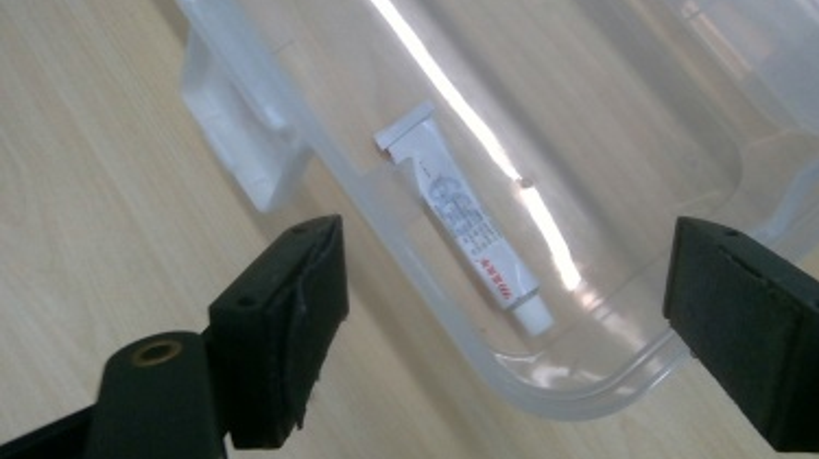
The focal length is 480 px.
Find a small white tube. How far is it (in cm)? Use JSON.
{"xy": [409, 140], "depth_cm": 24.4}
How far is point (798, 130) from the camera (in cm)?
26.2
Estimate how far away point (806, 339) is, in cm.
6.5
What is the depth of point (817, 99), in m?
0.266
